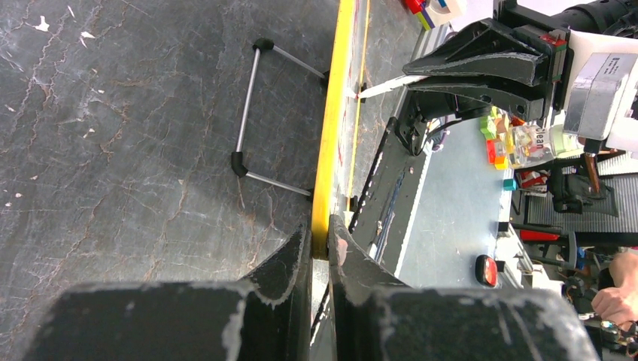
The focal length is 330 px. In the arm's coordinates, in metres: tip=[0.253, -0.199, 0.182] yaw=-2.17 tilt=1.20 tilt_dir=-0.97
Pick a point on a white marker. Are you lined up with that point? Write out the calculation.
White marker: pixel (395, 83)
Spot straight below the gripper: (181, 230)
Gap right in the image ≈ 0.155 m
Gap up in the image ≈ 0.142 m
Image right, in the arm's axes = (cos(yaw), sin(yaw)) = (cos(-2.17), sin(-2.17)) = (-0.564, -0.826)
Image up, in the arm's axes = (-sin(yaw), cos(yaw)) = (0.826, -0.564)
Move = gap right × image right + gap up × image up = 0.155 × (-0.564, -0.826) + 0.142 × (0.826, -0.564) = (0.030, -0.208) m
Goal = tip + move = (0.253, -0.199) + (0.030, -0.208) = (0.283, -0.407) m
Distance to move = √(0.030² + (-0.208)²) = 0.210 m
Lined up (within 0.02 m)? 0.210 ≥ 0.02, so no
